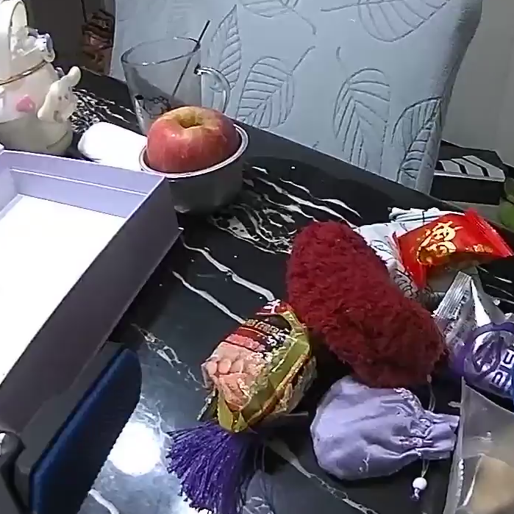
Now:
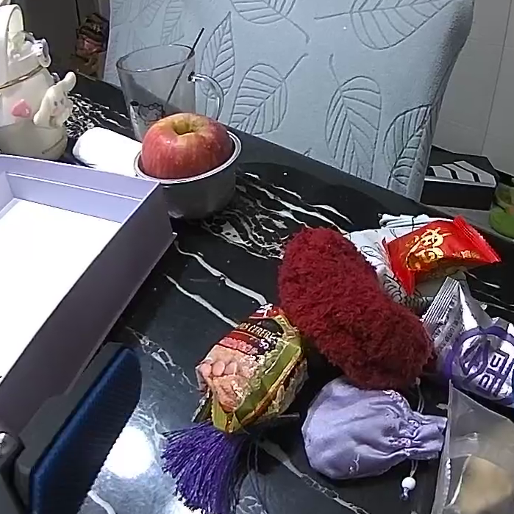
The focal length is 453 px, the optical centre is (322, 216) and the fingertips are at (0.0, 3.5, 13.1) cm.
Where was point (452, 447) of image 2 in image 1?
[465, 447]
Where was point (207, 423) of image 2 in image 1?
[213, 422]
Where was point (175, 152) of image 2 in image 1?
[181, 146]
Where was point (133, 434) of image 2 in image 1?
[140, 433]
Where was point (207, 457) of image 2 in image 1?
[213, 456]
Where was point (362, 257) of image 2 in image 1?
[372, 251]
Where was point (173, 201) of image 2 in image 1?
[179, 195]
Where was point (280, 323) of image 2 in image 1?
[288, 320]
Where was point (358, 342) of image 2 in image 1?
[368, 339]
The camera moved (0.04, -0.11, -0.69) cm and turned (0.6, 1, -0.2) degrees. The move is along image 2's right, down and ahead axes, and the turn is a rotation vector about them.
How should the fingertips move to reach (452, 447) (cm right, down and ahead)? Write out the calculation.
Same point in image 1: (465, 447)
Lens distortion: too large to triangulate
Depth by eye ~ 19.7 cm
Right of the camera ~ 6.5 cm
Down from the camera ~ 11.5 cm
From the fingertips = (right, down, depth) - fingertips = (6.5, 11.5, 19.7) - (0.0, 3.5, 13.1) = (6.5, 8.0, 6.6) cm
Would the fingertips close on that exact spot? no
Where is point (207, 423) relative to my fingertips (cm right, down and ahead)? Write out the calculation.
Same point in image 1: (213, 422)
Lens distortion: too large to triangulate
Depth by eye ~ 23.4 cm
Right of the camera ~ -6.5 cm
Down from the camera ~ 11.8 cm
From the fingertips = (right, down, depth) - fingertips = (-6.5, 11.8, 23.4) - (0.0, 3.5, 13.1) = (-6.5, 8.3, 10.3) cm
Would the fingertips close on that exact spot? no
